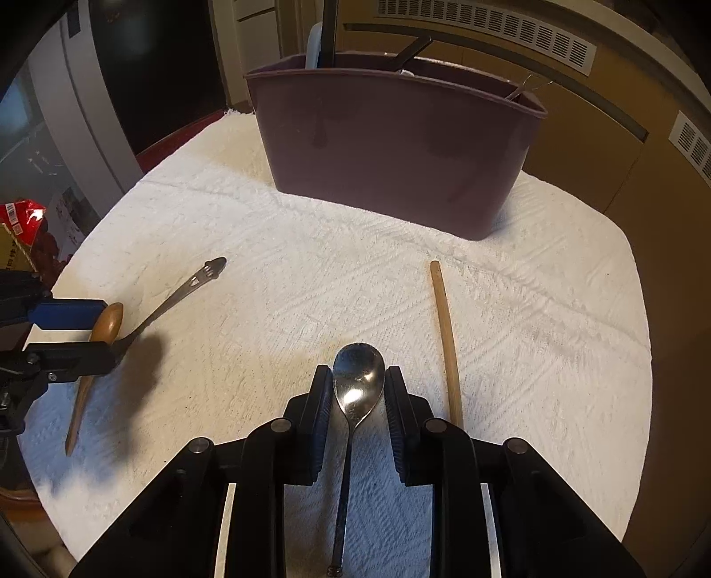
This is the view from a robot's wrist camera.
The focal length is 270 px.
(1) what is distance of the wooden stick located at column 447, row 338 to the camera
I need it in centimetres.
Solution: Approx. 14.3 centimetres
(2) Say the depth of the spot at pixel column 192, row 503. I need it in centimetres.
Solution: Approx. 4.1 centimetres
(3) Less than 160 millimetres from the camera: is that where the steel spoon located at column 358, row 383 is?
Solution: Yes
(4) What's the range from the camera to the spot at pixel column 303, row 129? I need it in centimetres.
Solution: Approx. 15.1 centimetres
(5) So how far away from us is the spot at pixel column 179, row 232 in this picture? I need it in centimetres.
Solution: Approx. 19.2 centimetres
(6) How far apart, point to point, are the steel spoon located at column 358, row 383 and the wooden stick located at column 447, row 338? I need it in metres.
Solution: Approx. 0.056 metres
